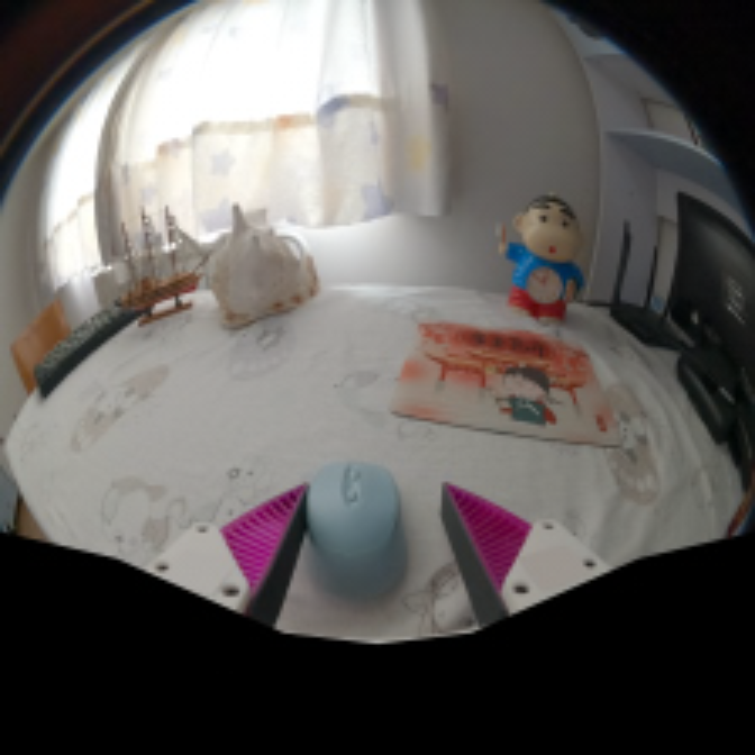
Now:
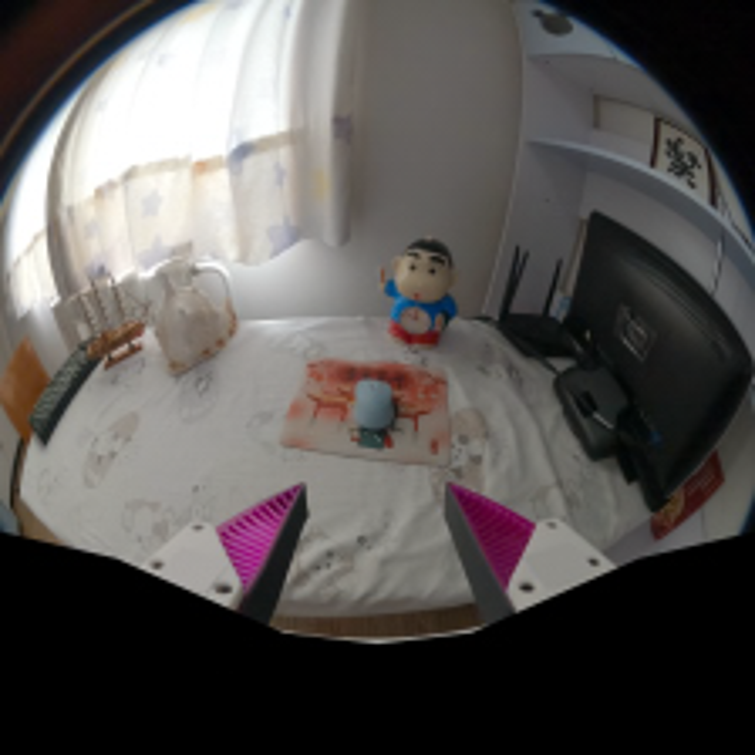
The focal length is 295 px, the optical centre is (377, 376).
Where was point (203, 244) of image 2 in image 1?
[282, 204]
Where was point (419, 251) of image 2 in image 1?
[548, 203]
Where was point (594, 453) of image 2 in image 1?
[718, 435]
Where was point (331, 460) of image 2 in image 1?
[478, 437]
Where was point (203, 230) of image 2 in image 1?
[282, 190]
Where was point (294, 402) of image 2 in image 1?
[409, 362]
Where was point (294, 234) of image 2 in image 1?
[387, 204]
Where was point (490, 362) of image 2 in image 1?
[618, 343]
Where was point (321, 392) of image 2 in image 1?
[445, 354]
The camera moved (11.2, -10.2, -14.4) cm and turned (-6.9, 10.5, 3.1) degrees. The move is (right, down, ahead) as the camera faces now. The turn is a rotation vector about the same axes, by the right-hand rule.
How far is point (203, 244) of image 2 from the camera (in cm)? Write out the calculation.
Same point in image 1: (282, 204)
Lens distortion: too large to triangulate
Depth ~ 63.3 cm
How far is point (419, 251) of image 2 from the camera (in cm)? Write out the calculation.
Same point in image 1: (548, 203)
Lens distortion: too large to triangulate
Depth ~ 49.3 cm
